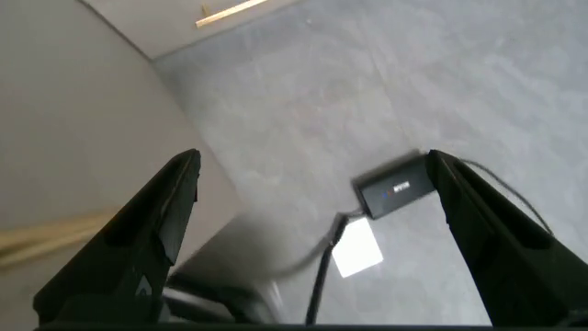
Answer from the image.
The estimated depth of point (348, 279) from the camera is 792 millimetres.
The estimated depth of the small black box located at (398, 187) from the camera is 757 millimetres.
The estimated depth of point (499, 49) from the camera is 827 millimetres.
